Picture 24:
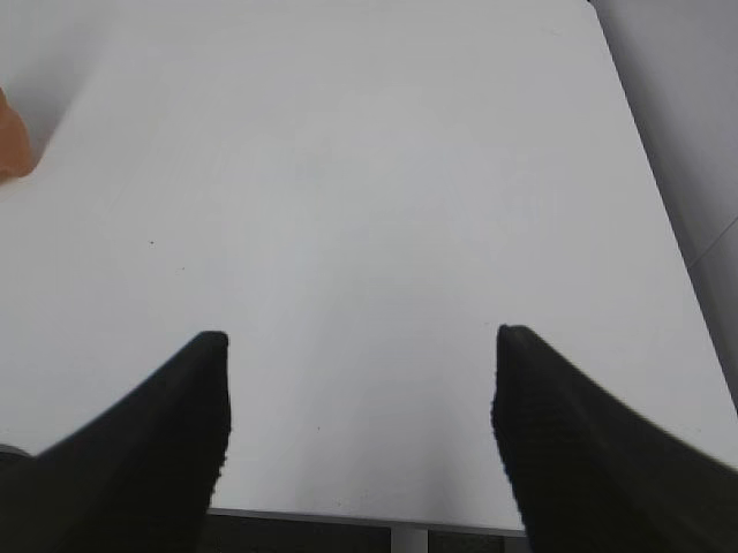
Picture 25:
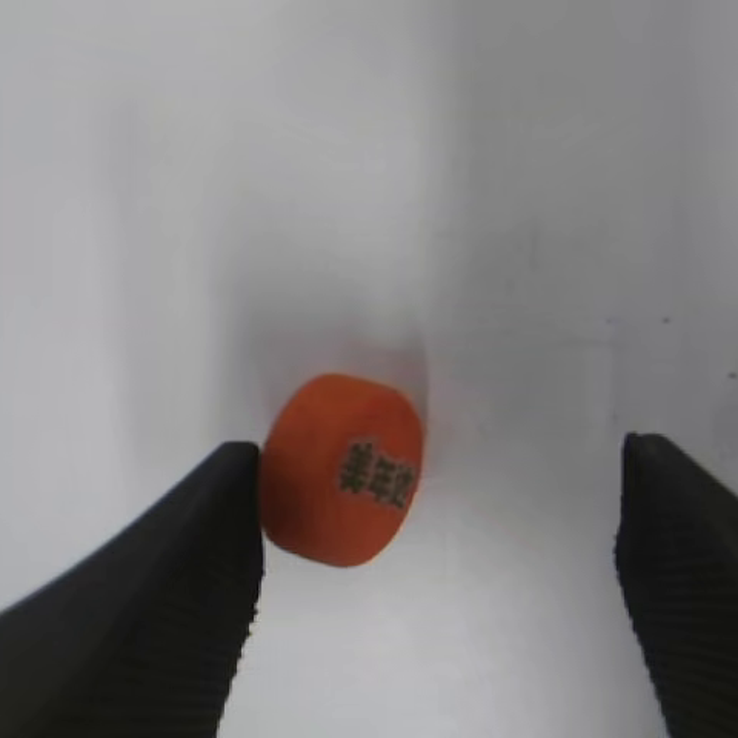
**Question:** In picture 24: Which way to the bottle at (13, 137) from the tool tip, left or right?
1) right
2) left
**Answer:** 2)

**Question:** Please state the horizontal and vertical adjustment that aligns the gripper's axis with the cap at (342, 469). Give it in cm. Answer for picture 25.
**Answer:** 1.5 cm to the left, 1.0 cm up

